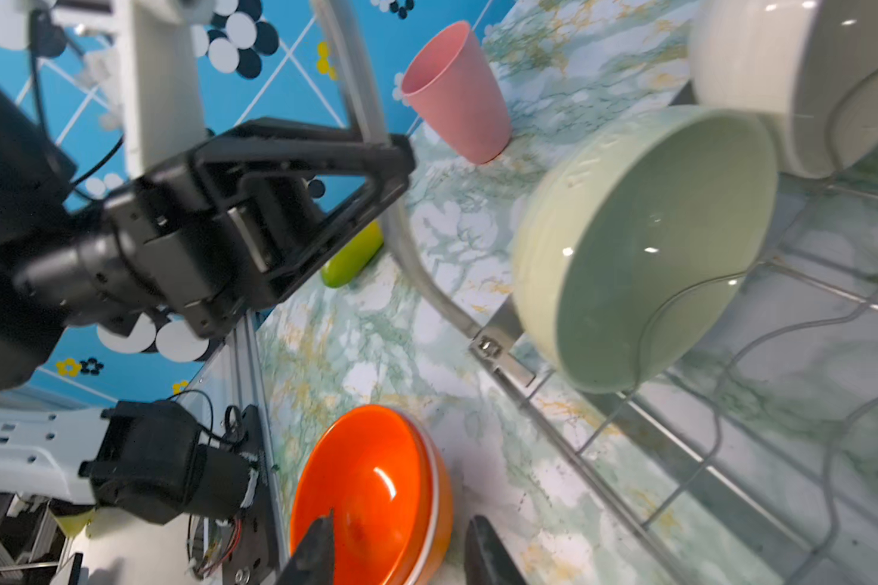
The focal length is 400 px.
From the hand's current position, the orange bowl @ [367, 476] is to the left.
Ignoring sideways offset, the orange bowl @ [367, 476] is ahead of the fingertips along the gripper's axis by 15 centimetres.
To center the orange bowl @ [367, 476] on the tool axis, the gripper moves 2 centimetres to the left and 14 centimetres down.
